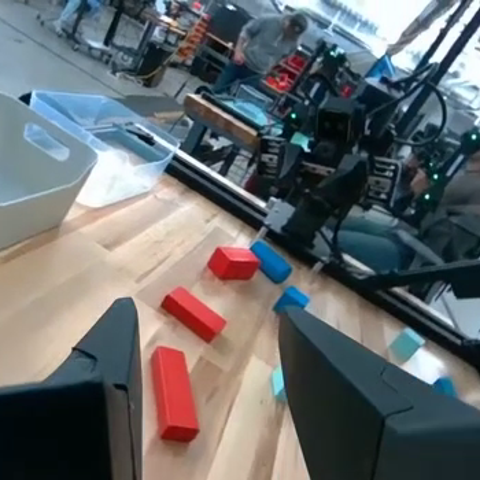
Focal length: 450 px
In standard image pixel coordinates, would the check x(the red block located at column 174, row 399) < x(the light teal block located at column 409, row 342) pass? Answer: yes
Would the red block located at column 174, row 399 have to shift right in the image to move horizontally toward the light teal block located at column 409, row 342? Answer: yes
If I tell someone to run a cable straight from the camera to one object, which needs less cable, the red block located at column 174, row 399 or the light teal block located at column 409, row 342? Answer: the red block
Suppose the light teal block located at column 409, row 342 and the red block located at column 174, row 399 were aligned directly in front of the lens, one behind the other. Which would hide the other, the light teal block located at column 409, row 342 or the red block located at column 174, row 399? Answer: the red block
